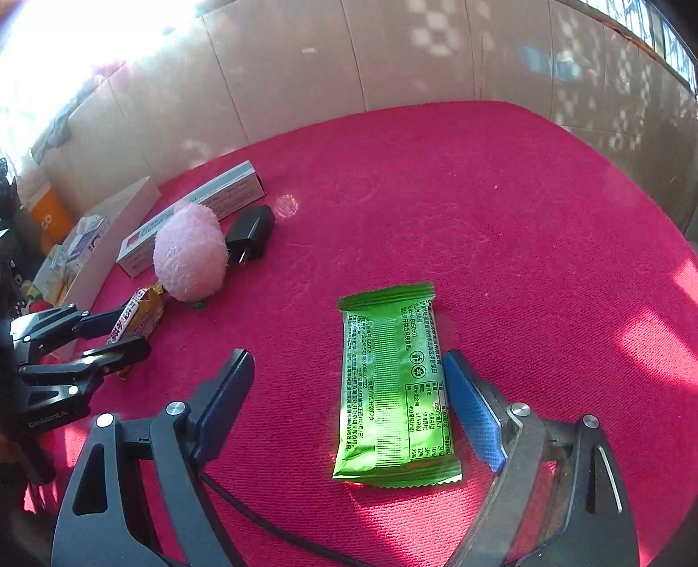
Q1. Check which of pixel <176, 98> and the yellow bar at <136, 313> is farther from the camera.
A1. pixel <176, 98>

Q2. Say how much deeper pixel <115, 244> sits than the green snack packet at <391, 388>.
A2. roughly 15.7 centimetres

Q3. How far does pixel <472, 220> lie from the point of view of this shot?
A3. roughly 17.4 centimetres

